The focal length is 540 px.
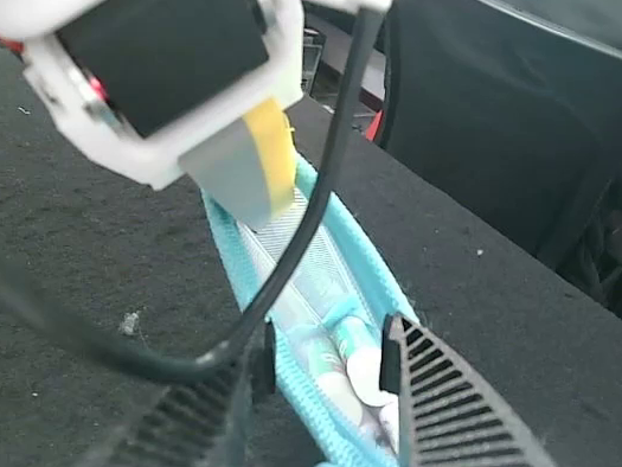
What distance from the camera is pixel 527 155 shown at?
69.5 centimetres

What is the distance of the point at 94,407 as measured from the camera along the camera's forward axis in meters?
0.265

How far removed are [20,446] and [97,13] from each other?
21.9 centimetres

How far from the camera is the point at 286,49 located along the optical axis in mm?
116

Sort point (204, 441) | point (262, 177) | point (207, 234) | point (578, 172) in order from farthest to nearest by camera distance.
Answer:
point (578, 172) > point (207, 234) > point (262, 177) > point (204, 441)

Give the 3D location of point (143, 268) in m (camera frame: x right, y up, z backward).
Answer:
(-0.108, -0.023, -0.350)

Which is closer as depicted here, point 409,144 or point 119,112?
point 119,112

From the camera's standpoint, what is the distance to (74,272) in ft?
1.090

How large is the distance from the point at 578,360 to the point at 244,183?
34.7 centimetres

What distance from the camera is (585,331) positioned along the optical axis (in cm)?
42.5

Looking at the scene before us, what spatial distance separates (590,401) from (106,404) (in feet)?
1.011

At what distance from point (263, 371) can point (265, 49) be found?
0.071 m

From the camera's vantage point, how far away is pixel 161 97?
0.355 ft

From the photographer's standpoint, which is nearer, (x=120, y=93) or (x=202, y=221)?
(x=120, y=93)

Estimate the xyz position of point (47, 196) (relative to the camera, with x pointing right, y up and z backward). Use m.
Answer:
(-0.185, 0.026, -0.384)

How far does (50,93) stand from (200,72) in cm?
2.8

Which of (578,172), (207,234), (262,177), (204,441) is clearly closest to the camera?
(204,441)

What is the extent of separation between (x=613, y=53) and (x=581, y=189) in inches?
6.40

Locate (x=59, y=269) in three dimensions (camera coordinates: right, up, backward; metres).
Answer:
(-0.153, -0.022, -0.331)

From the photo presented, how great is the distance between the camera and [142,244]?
1.206ft

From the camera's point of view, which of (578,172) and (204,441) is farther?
(578,172)

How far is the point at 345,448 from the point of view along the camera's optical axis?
0.586 feet

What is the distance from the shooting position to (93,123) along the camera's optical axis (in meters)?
0.105
